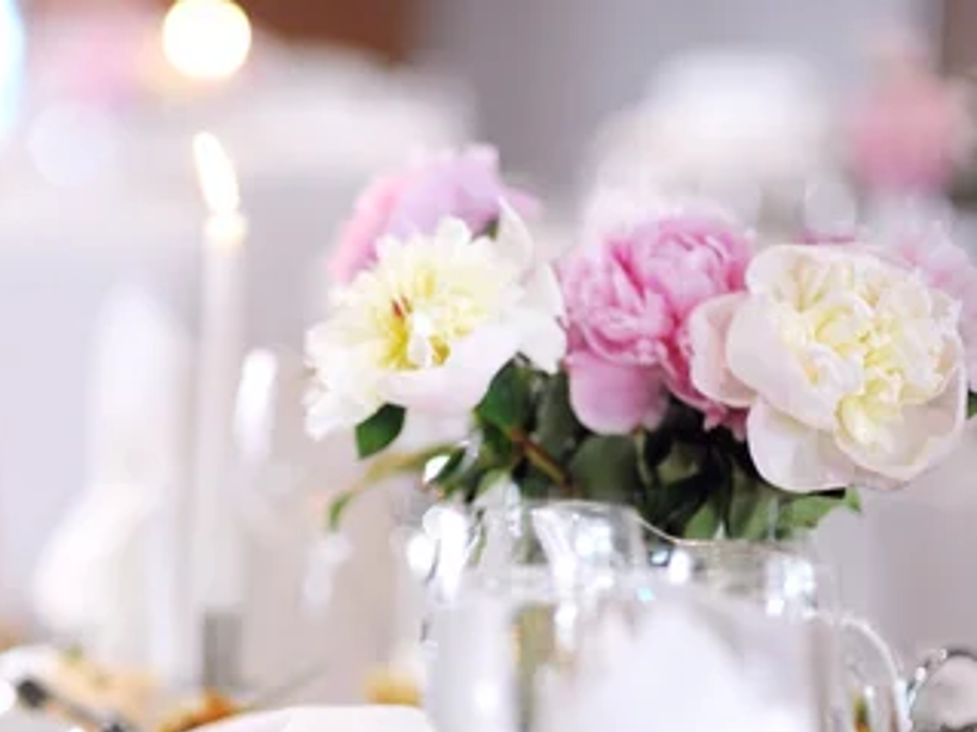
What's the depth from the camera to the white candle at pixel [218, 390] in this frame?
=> 2.30 m
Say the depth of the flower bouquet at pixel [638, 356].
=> 1.82 m
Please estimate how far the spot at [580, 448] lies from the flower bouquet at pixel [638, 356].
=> 0.08 m
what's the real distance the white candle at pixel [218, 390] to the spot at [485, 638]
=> 0.87 m
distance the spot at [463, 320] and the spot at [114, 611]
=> 0.75 m
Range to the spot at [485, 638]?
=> 1.44 m
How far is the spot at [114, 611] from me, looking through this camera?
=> 2.54 m
